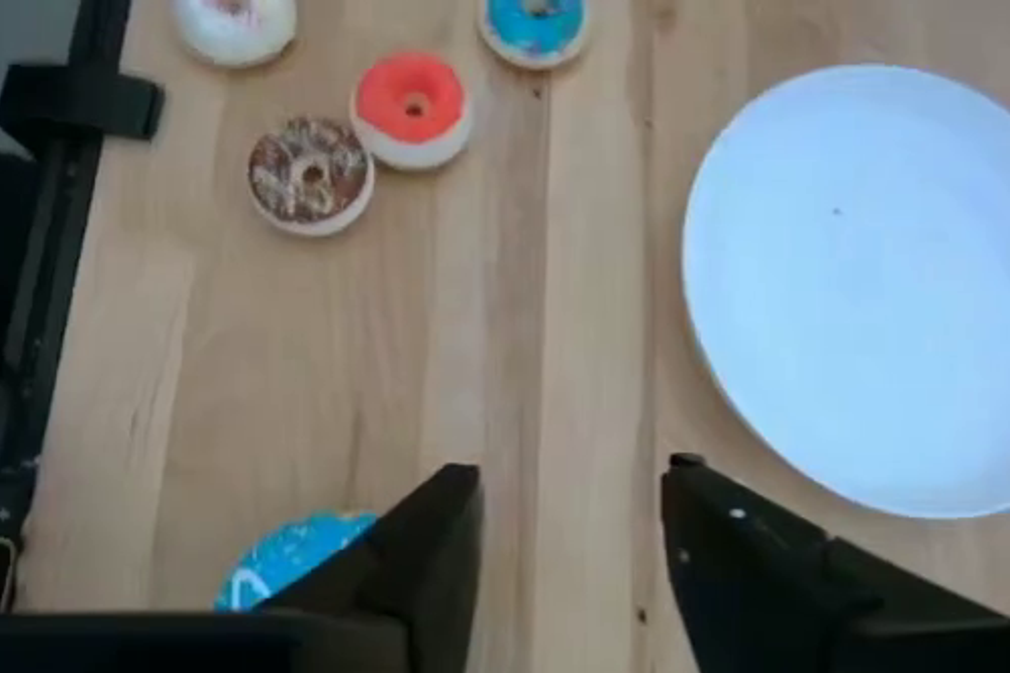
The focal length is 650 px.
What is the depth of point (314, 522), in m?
0.224
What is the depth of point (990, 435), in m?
0.267
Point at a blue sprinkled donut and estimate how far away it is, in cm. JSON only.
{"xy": [299, 546], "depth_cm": 21.7}
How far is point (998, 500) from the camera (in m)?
0.252
